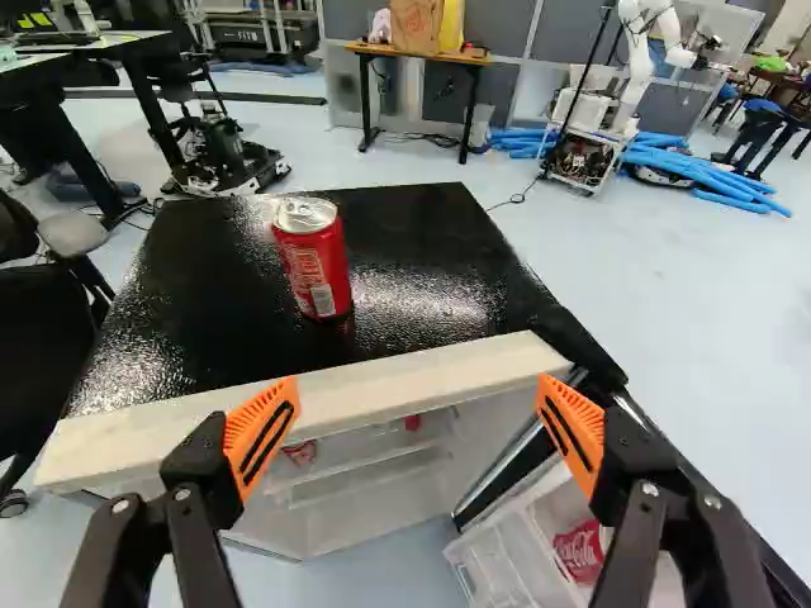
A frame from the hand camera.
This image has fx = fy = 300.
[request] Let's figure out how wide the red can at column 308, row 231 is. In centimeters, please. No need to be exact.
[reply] 5 cm
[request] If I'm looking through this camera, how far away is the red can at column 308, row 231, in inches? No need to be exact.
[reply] 10 in
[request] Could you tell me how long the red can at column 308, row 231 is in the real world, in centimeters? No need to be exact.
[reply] 11 cm
